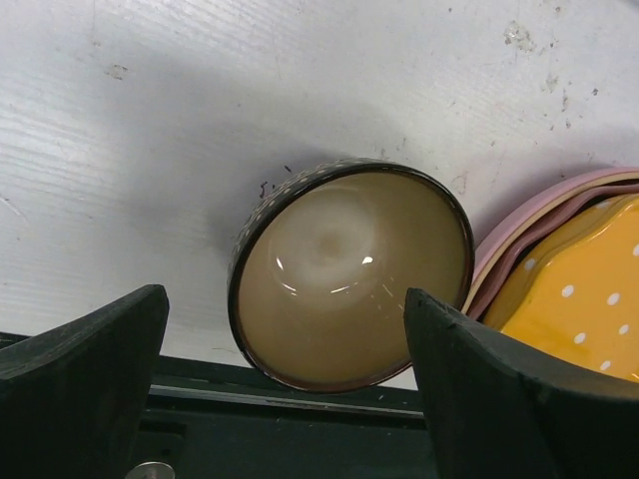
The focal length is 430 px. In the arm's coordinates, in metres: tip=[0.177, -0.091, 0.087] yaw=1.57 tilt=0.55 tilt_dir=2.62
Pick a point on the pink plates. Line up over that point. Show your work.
Pink plates: at (537, 205)
Spot straight below the gripper: (244, 215)
Offset right in the picture ~ 0.154 m
Offset up in the picture ~ 0.001 m
Picture right, in the arm's axes = (cos(yaw), sin(yaw)) = (cos(1.57), sin(1.57)) = (0.001, 1.000)
Picture up, in the arm's axes = (-sin(yaw), cos(yaw)) = (-1.000, 0.001)
Move = offset right * picture right + offset up * picture up = 0.154 * (0.001, 1.000) + 0.001 * (-1.000, 0.001) = (-0.001, 0.154) m
Target = tip + move = (0.177, -0.091) + (-0.001, 0.154) = (0.176, 0.063) m
Distance to move = sqrt((-0.001)**2 + 0.154**2) = 0.154 m
Lined up before the move (within 0.02 m)? 0.154 >= 0.02, so no
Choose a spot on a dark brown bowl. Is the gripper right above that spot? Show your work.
Dark brown bowl: at (347, 274)
Spot straight below the gripper: (244, 215)
Offset right in the picture ~ 0.055 m
Offset up in the picture ~ -0.039 m
Picture right, in the arm's axes = (cos(yaw), sin(yaw)) = (cos(1.57), sin(1.57)) = (0.001, 1.000)
Picture up, in the arm's axes = (-sin(yaw), cos(yaw)) = (-1.000, 0.001)
Move = offset right * picture right + offset up * picture up = 0.055 * (0.001, 1.000) + (-0.039) * (-1.000, 0.001) = (0.039, 0.055) m
Target = tip + move = (0.177, -0.091) + (0.039, 0.055) = (0.216, -0.036) m
Distance to move = sqrt(0.039**2 + 0.055**2) = 0.067 m
Lined up (within 0.02 m)? 0.067 >= 0.02, so no
